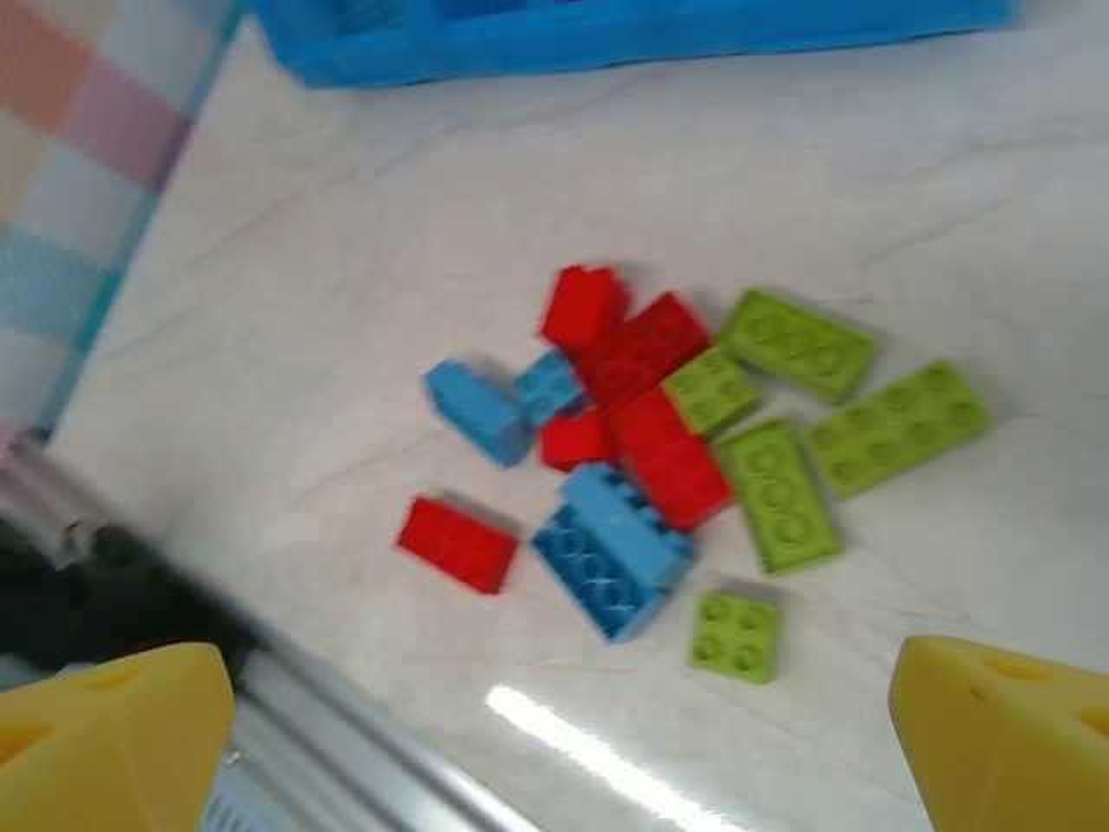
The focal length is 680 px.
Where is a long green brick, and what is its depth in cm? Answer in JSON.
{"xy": [791, 527], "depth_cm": 28.7}
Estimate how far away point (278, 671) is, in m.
0.415
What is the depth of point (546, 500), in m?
0.356
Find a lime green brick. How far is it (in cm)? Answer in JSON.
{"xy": [929, 411], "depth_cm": 26.4}
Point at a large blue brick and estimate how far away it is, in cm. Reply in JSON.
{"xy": [468, 399], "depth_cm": 35.8}
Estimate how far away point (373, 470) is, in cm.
42.0
